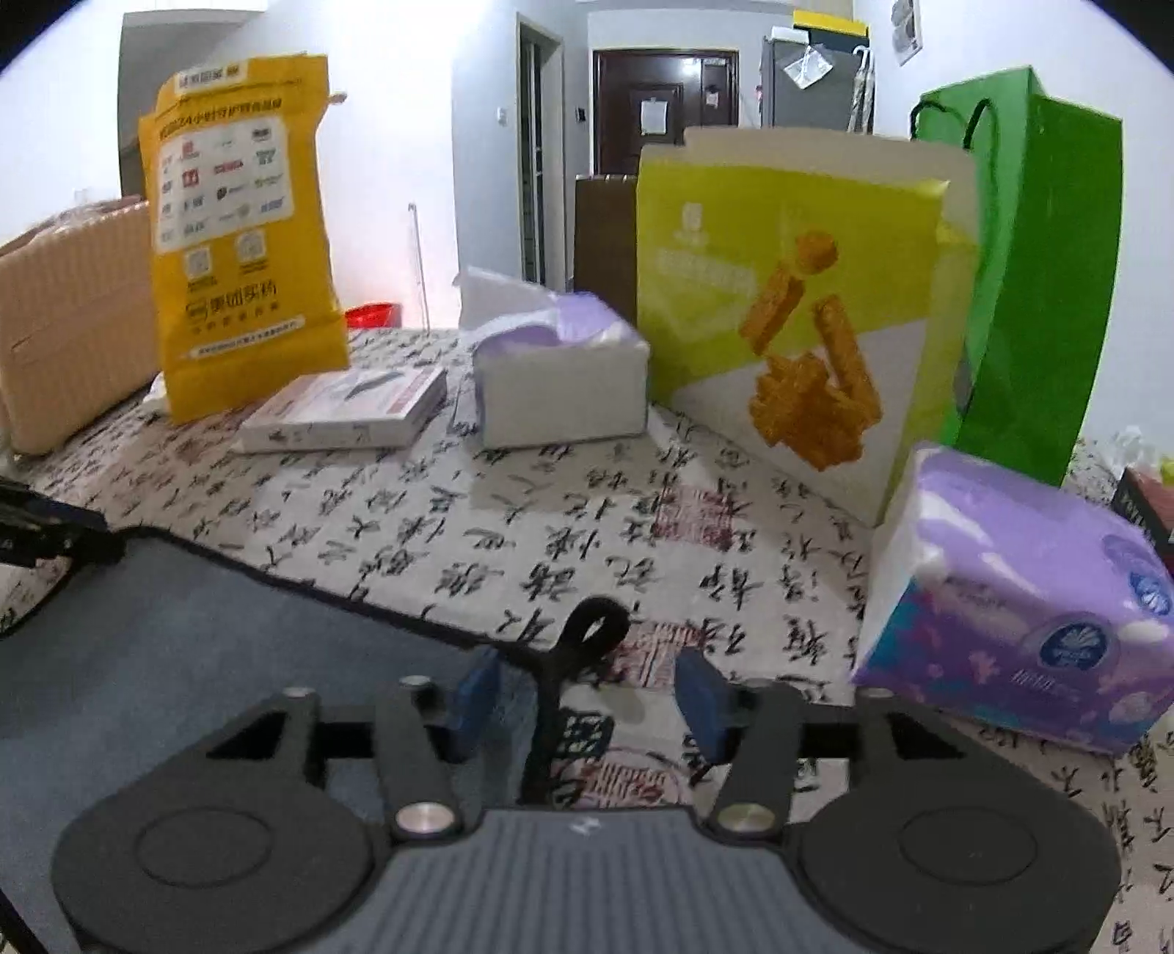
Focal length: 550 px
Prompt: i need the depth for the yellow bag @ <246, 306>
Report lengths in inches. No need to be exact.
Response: 14 inches.

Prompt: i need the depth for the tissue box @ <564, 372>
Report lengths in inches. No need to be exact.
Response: 12 inches.

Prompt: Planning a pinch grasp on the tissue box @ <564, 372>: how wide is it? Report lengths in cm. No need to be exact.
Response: 10 centimetres.

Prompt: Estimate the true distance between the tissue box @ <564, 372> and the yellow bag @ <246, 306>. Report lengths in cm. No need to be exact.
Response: 29 centimetres.

